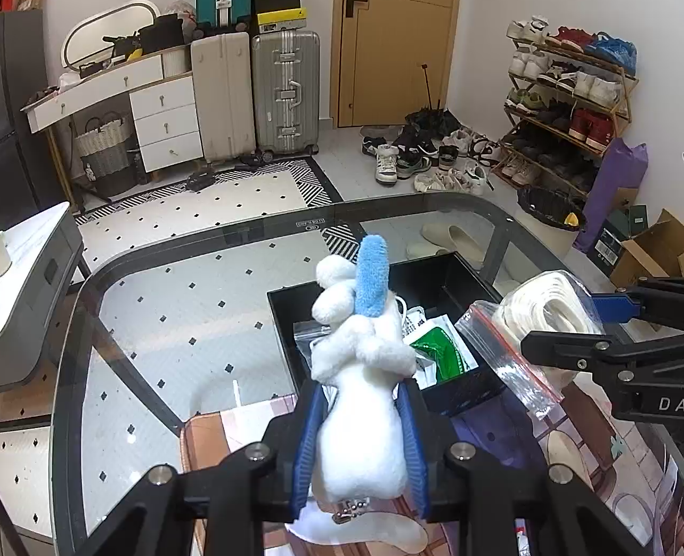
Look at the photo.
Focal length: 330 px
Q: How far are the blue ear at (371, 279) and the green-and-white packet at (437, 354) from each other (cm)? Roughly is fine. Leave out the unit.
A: 15
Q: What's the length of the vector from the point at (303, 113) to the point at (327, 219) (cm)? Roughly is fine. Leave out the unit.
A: 138
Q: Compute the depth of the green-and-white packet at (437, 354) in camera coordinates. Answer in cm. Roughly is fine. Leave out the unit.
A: 25
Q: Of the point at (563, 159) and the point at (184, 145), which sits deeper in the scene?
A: point at (184, 145)
